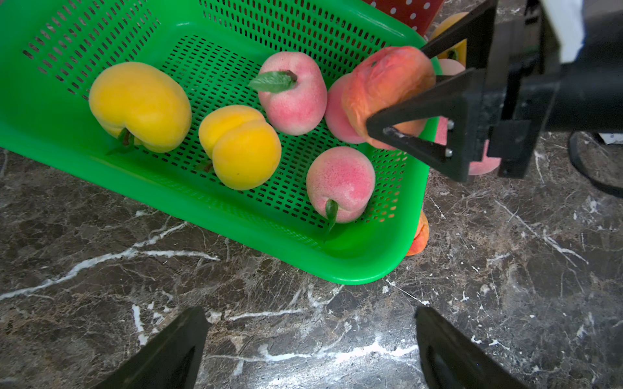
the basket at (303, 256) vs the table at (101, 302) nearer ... the basket
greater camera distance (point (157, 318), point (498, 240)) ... point (498, 240)
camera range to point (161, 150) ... 9.1 inches
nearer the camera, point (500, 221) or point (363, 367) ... point (363, 367)
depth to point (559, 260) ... 12.9 inches
